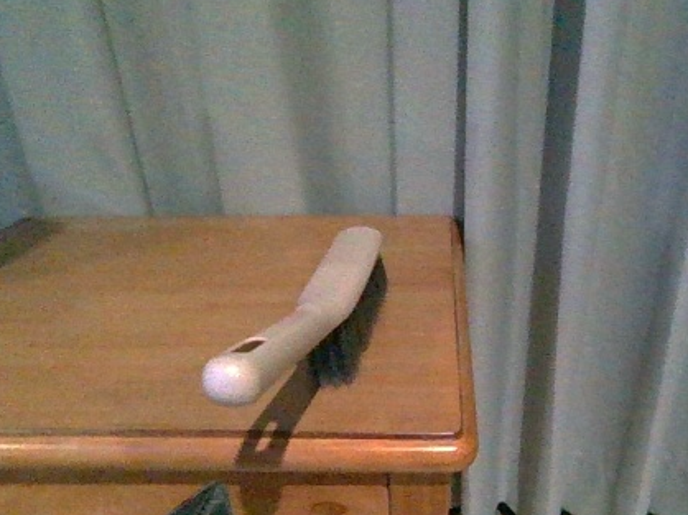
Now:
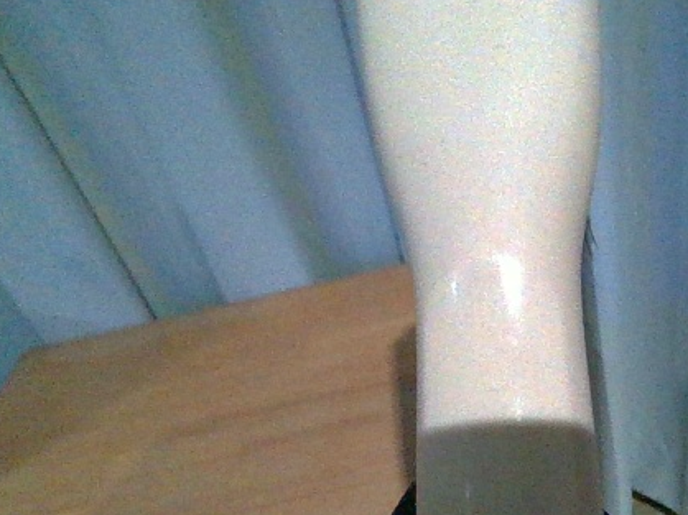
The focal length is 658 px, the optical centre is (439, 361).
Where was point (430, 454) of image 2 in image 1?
moved
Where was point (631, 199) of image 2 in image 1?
[606, 198]
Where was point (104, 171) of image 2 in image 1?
[144, 62]
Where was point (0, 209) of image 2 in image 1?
[42, 70]
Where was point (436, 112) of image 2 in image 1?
out of view
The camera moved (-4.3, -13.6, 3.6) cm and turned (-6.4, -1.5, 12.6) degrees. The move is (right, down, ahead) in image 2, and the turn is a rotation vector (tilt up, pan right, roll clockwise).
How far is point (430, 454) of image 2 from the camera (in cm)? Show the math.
Match in image 1: it moved, so can't triangulate
Depth ≈ 8.0 cm
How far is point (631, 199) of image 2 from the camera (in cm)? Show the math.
Match in image 1: (606, 198)
Lens distortion: small
With the camera's turn undone = (606, 198) rotated by (6.4, 1.5, -12.6) degrees = (581, 80)
Shift in y = 80 - 199 = -119 px
Pixels from centre = 80 - 361 = -281 px
Depth = (focal length * move down - pixels from centre * move ahead) / shift = (658 * (-13.6) - (-281) * 3.6) / (-119) = (-8948.8 - (-1011.6)) / (-119) = -7937.2 / (-119) = 66.7 cm
